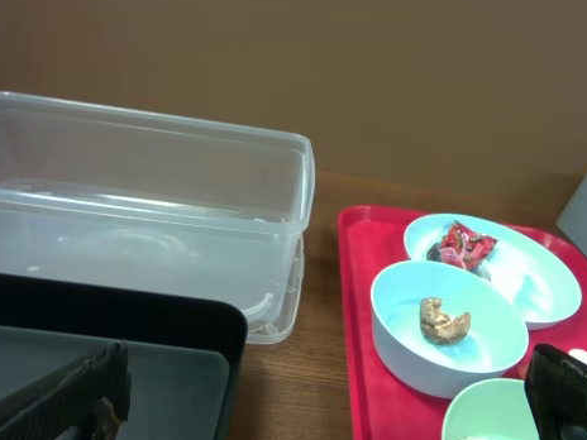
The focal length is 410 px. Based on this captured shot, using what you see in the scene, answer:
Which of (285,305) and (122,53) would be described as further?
(122,53)

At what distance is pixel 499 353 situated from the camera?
0.995 ft

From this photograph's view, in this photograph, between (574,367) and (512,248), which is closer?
(574,367)

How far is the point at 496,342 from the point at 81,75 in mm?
607

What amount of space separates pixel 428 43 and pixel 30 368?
1.719 ft

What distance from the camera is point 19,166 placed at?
448 millimetres

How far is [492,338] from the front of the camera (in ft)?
1.042

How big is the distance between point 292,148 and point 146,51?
0.941 ft

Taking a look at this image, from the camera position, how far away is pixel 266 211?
18.12 inches

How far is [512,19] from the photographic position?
0.485m

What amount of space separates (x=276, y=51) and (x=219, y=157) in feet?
0.651

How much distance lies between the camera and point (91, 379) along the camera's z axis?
8.5cm

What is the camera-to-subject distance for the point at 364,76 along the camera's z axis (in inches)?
21.35

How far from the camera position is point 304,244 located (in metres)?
0.440

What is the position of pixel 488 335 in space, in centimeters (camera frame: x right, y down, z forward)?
(15.9, 9.5, 32.0)

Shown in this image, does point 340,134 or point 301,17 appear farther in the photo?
point 340,134

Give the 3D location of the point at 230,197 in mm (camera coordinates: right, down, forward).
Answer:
(-67, -24, 455)

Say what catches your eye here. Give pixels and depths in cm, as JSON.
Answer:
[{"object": "brown scrap", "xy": [444, 321], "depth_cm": 32.1}]
